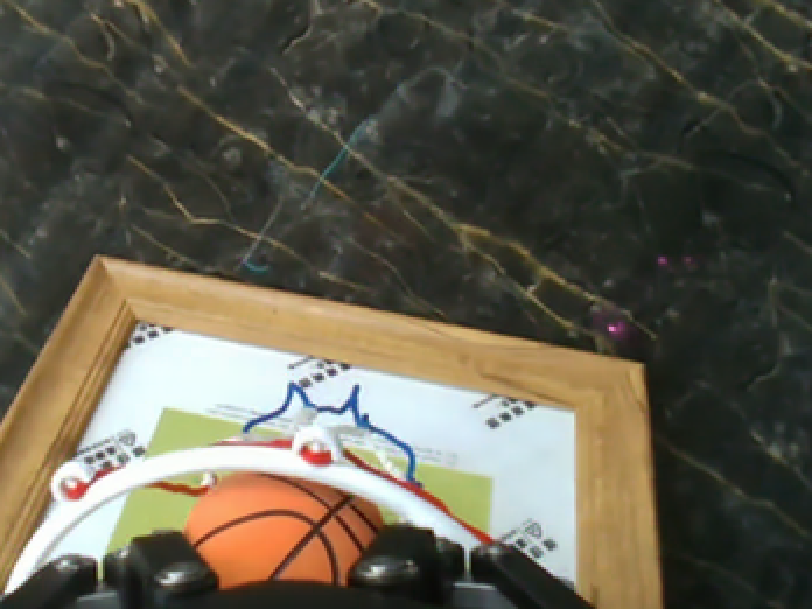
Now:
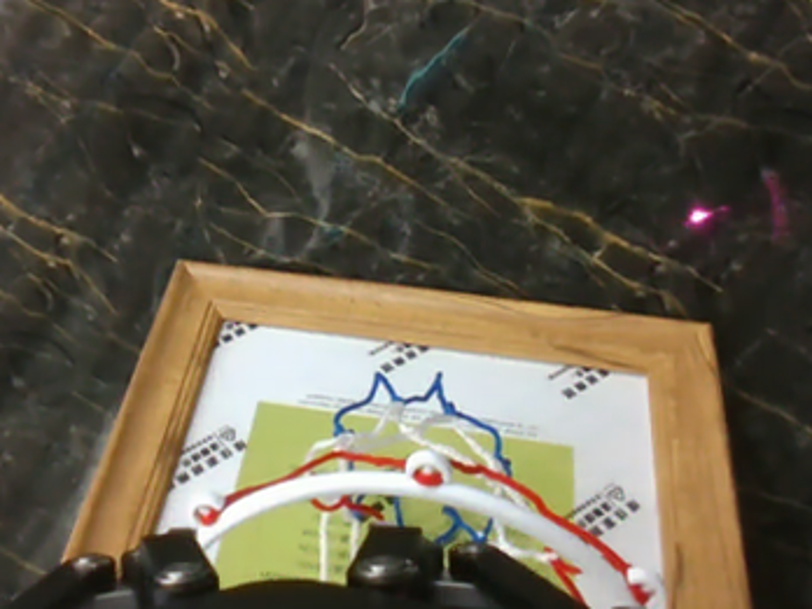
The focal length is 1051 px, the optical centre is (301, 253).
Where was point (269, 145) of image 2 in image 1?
[201, 148]
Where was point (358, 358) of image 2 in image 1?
[275, 370]
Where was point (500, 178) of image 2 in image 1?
[438, 201]
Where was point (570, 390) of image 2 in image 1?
[494, 420]
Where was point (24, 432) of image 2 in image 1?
out of view
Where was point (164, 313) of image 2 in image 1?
[74, 308]
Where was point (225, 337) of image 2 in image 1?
[136, 338]
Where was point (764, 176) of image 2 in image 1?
[706, 221]
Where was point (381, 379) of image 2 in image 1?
[296, 389]
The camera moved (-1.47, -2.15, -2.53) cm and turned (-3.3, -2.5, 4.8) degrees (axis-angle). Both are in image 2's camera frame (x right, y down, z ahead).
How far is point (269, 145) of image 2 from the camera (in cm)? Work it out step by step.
In image 1: (201, 148)
Lens distortion: small
Without the rotation = (201, 148) rotated by (3.3, 2.5, -4.8) degrees = (236, 94)
Parallax in y = 94 - 145 = -51 px
Pixels from centre = 94 - 253 = -159 px
Depth = (focal length * move down - pixels from centre * move ahead) / parallax = (1051 * (-2.15) - (-159) * (-2.53)) / (-51) = (-2259.65 - 402.27) / (-51) = -2661.92 / (-51) = 52.2 cm
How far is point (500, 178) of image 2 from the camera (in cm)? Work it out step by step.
In image 1: (438, 201)
Lens distortion: small
Without the rotation = (438, 201) rotated by (3.3, 2.5, -4.8) degrees = (478, 126)
Parallax in y = 126 - 178 = -52 px
Pixels from centre = 126 - 253 = -127 px
Depth = (focal length * move down - pixels from centre * move ahead) / parallax = (1051 * (-2.15) - (-127) * (-2.53)) / (-52) = (-2259.65 - 321.31) / (-52) = -2580.96 / (-52) = 49.6 cm
